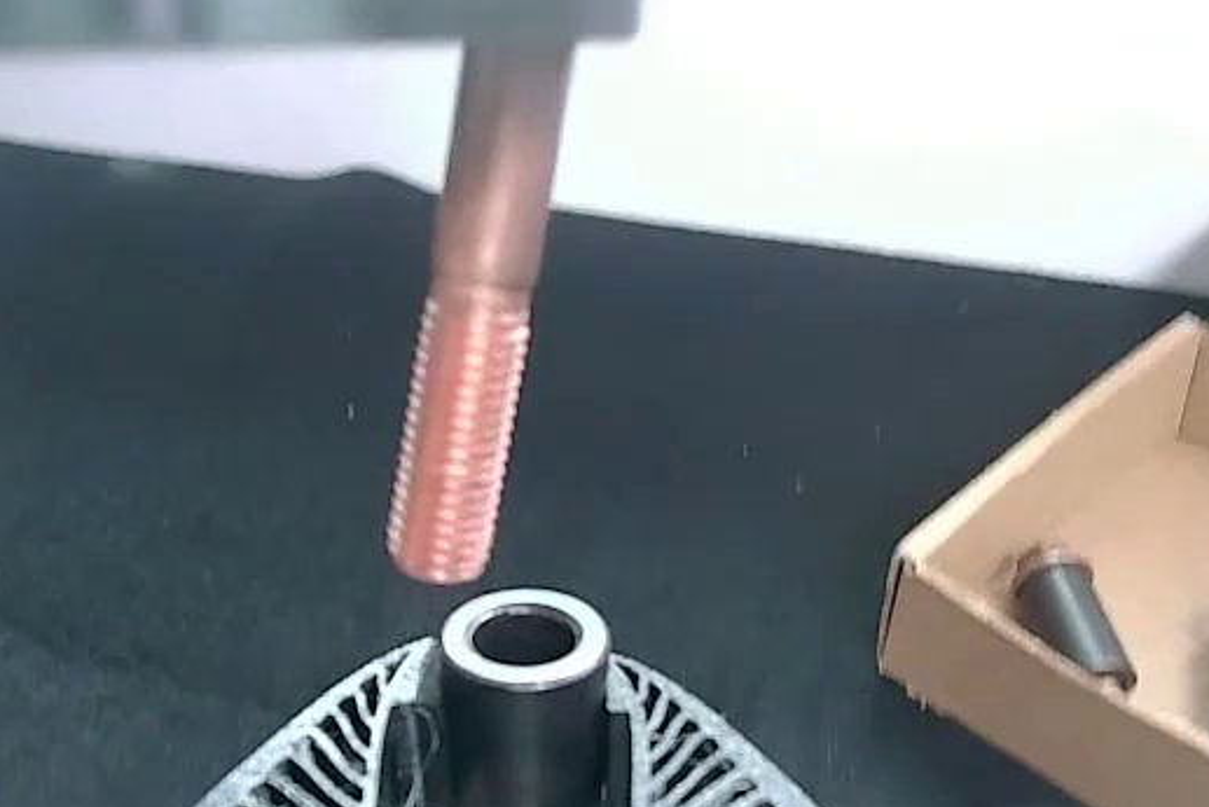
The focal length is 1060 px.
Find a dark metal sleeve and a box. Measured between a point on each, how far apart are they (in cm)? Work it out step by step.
Dark metal sleeve: pixel (522, 649), depth ≈ 13.1 cm
Box: pixel (1168, 473), depth ≈ 33.1 cm
Difference in the image plane ≈ 19.8 cm
Depth difference = 33.1 - 13.1 = 20.0 cm
Distance = √(difference in the image plane² + depth difference²) = √(19.8² + 20.0²) = 28.1 cm
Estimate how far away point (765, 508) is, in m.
0.346
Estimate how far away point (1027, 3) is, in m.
0.379
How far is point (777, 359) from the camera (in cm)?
41.1
